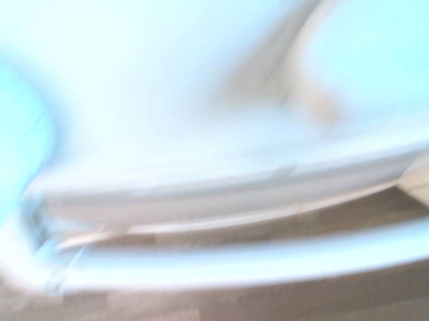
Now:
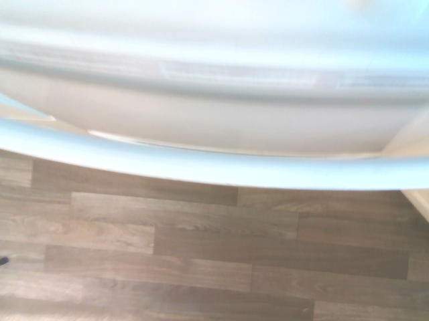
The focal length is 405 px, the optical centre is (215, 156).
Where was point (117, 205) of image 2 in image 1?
[154, 296]
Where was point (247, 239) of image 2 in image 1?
[293, 295]
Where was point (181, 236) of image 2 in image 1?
[228, 310]
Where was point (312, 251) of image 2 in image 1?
[360, 288]
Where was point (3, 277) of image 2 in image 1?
out of view
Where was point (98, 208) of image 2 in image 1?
[136, 304]
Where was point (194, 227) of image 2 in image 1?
[238, 296]
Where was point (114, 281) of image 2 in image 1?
out of view
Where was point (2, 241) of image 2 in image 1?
out of view
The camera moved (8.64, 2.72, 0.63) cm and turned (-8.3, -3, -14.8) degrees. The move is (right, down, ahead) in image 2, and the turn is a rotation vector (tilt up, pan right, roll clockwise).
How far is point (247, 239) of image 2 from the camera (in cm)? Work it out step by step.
Same point in image 1: (293, 295)
Lens distortion: small
Without the rotation = (293, 295) rotated by (8.3, 3, 14.8) degrees = (282, 251)
Shift in x = 282 - 247 = 35 px
Pixels from centre = 282 - 215 = 67 px
Depth = (focal length · move right - pixels from centre · move ahead) / shift = (405 · 8.64 - 67 · 0.63) / 35 = (3499.2 - 42.21) / 35 = 3456.99 / 35 = 98.8 cm
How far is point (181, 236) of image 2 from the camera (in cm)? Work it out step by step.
Same point in image 1: (228, 310)
Lens distortion: small
Without the rotation = (228, 310) rotated by (8.3, 3, 14.8) degrees = (217, 248)
Shift in x = 217 - 181 = 36 px
Pixels from centre = 217 - 215 = 2 px
Depth = (focal length · move right - pixels from centre · move ahead) / shift = (405 · 8.64 - 2 · 0.63) / 36 = (3499.2 - 1.26) / 36 = 3497.94 / 36 = 97.2 cm
